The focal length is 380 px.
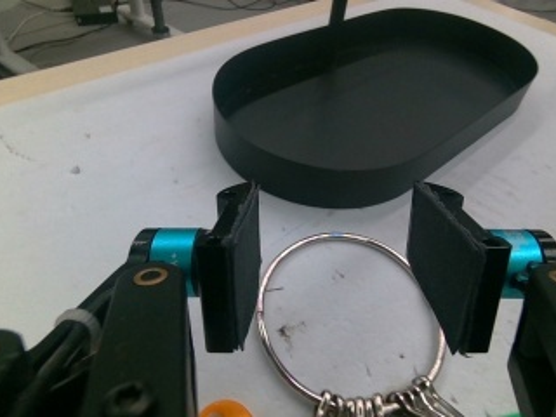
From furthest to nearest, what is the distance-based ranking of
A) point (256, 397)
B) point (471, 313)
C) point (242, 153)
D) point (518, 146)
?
1. point (518, 146)
2. point (242, 153)
3. point (256, 397)
4. point (471, 313)

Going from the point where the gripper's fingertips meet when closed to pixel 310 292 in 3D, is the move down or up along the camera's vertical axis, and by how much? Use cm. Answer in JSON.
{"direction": "down", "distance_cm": 3.3}

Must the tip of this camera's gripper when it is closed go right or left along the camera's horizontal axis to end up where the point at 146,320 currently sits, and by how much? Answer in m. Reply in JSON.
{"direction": "left", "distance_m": 0.037}

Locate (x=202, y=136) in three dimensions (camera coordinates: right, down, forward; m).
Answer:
(-0.050, -0.048, 0.256)

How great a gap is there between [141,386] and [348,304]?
0.138m

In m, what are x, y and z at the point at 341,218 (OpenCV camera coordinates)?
(0.036, 0.005, 0.212)

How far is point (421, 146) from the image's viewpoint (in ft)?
0.859

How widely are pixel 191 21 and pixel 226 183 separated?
1936 mm

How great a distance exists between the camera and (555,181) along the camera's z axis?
243 millimetres

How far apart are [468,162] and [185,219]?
19.0 cm

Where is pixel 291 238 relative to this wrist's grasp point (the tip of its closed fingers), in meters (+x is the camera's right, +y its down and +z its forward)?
(-0.010, 0.009, 0.088)

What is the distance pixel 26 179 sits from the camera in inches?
8.69

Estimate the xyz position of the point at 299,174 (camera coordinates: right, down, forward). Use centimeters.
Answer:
(1.2, -1.8, 20.0)

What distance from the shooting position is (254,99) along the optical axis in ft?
0.948

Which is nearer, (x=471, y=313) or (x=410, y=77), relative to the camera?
(x=471, y=313)

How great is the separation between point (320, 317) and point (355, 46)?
0.905ft

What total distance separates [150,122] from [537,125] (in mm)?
298

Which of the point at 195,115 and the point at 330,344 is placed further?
the point at 195,115

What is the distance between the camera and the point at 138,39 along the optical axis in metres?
1.723

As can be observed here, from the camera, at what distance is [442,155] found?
0.230 m

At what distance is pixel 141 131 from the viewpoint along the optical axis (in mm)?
256

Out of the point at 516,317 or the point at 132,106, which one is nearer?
the point at 516,317

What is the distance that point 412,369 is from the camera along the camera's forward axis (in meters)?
0.155

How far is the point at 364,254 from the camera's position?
195 millimetres

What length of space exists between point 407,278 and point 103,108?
23.2 cm

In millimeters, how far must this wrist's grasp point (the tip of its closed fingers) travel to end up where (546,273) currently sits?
56

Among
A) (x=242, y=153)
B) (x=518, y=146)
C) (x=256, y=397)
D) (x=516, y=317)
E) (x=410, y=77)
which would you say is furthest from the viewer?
(x=410, y=77)
